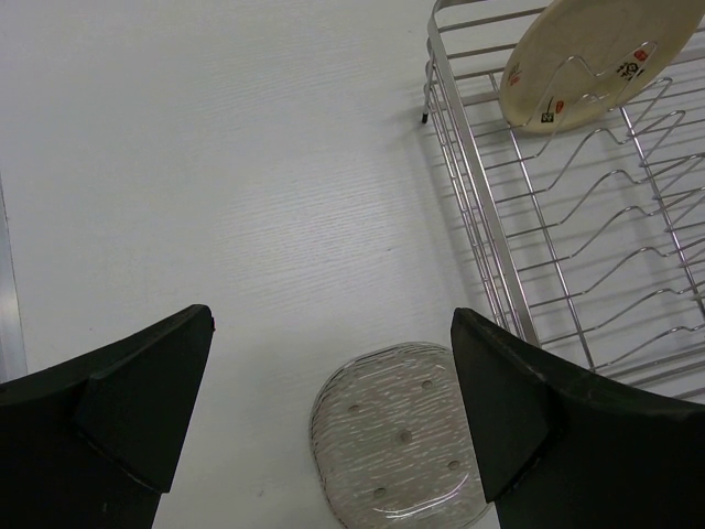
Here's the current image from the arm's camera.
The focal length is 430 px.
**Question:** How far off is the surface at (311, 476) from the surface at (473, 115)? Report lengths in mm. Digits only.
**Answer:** 342

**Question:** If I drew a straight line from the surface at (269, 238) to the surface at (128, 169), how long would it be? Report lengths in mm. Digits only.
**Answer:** 136

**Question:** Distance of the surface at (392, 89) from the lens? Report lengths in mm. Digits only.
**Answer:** 399

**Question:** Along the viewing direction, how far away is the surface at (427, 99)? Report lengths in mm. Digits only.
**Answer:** 366

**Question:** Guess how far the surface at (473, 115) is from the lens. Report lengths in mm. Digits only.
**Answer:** 397

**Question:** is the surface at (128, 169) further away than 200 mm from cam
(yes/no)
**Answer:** Yes

